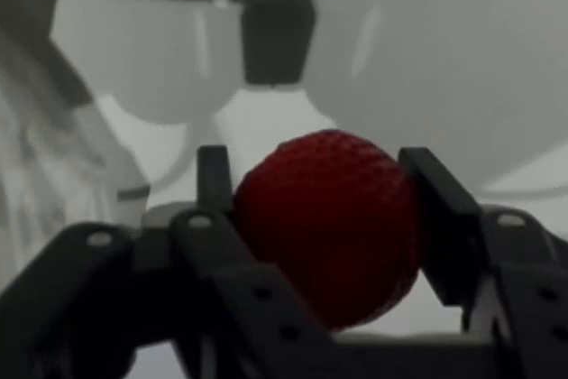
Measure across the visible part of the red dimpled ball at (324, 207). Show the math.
Actual size ≈ 4.1 cm
Edge pixels: (271, 154), (408, 291)
Size in the image = √((408 − 271)² + (291 − 154)²) = 194 px
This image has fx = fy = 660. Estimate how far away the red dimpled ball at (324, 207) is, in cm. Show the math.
Distance from the camera = focal length × actual size / size in the image = 660 × 4.1 / 194 = 13.9 cm
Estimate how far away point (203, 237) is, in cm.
12.0
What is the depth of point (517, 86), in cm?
24.6
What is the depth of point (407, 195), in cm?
14.4
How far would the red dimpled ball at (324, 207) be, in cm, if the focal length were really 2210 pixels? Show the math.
Distance from the camera = focal length × actual size / size in the image = 2210 × 4.1 / 194 = 46.7 cm
